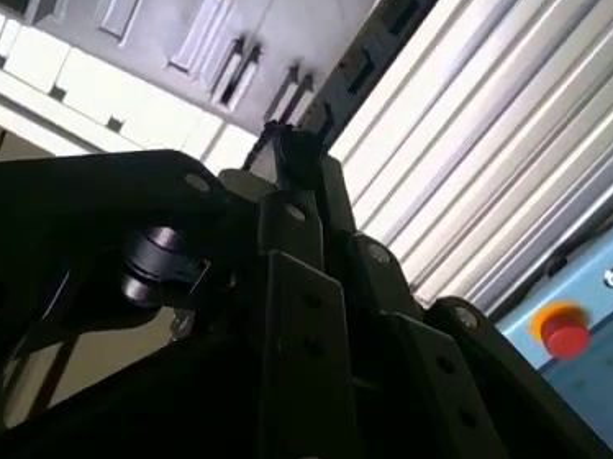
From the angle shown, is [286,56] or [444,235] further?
[444,235]

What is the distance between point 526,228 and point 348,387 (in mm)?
400

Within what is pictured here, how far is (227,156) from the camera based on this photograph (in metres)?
0.418

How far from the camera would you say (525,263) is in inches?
18.36

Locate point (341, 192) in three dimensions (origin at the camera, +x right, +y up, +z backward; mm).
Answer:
(8, 8, -145)

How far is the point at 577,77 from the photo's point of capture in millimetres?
394

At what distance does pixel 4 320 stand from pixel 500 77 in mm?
371

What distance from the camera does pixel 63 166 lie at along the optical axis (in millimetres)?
95

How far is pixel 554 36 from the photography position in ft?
1.251

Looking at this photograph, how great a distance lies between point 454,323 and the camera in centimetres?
11.0

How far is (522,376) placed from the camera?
0.105m

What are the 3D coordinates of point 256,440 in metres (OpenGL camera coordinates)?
(-0.005, -0.021, -0.065)

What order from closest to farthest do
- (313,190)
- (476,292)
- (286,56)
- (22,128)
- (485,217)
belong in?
(313,190) < (286,56) < (22,128) < (485,217) < (476,292)

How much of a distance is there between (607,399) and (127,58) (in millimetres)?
411

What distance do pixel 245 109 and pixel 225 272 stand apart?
293 millimetres

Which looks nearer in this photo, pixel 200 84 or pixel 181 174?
pixel 181 174

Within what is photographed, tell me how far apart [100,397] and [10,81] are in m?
0.373

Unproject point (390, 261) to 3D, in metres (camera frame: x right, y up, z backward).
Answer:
(0.016, -0.006, -0.125)

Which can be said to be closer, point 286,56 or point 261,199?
point 261,199

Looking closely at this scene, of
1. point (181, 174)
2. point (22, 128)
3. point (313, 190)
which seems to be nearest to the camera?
point (181, 174)

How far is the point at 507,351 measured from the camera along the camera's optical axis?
0.361ft

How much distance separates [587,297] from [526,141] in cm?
11.0

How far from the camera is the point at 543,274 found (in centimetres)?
47.3
